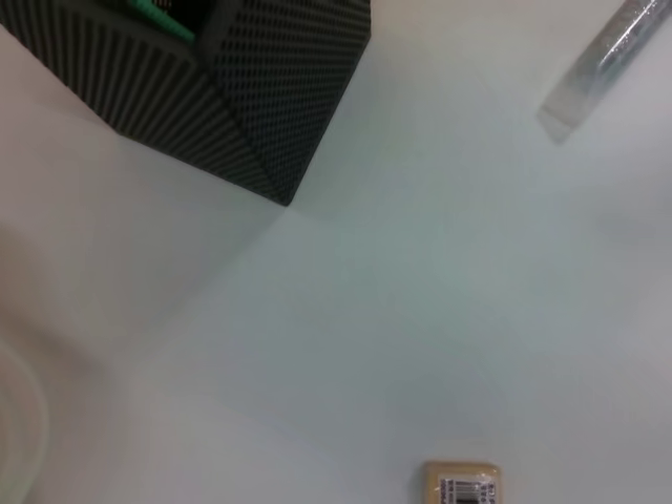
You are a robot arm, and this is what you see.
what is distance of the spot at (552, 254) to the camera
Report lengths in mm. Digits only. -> 210
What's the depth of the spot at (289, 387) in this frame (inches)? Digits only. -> 8.2
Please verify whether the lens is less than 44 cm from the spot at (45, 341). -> yep
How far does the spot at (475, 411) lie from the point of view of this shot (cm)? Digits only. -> 20.2
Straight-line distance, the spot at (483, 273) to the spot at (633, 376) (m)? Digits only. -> 0.055
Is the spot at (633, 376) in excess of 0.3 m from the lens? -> nope
